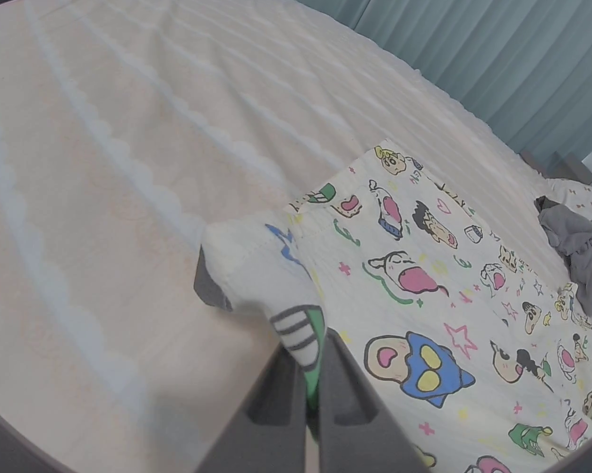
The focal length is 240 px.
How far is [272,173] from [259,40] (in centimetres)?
34.7

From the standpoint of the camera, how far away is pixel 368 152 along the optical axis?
0.851 feet

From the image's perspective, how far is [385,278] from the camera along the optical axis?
0.159 meters

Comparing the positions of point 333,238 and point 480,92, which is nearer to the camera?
point 333,238

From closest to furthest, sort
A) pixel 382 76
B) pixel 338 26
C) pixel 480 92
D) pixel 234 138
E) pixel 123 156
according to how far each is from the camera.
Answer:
pixel 123 156, pixel 234 138, pixel 382 76, pixel 338 26, pixel 480 92

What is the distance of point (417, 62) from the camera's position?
1055 mm

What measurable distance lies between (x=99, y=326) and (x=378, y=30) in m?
1.586

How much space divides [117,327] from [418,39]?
158.3 centimetres

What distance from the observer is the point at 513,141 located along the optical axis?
1.125 meters

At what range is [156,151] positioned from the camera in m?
0.155

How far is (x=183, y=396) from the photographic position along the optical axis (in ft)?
0.303

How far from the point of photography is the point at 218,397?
0.323ft

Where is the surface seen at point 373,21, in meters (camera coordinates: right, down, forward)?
(0.421, -1.171, 0.989)

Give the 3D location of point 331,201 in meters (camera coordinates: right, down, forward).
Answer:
(0.027, -0.026, 0.184)

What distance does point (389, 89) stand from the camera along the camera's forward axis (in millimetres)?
470

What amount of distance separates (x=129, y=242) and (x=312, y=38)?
2.036 feet

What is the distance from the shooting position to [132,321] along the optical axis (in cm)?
10.1

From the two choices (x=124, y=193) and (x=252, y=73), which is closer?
(x=124, y=193)

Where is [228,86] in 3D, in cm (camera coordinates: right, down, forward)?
(-7.6, -16.1, 23.2)

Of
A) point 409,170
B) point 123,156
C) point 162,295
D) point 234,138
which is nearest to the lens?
point 162,295

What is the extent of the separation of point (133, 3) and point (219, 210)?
0.521m

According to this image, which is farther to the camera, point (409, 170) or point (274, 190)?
point (409, 170)

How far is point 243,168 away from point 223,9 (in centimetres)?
55.4
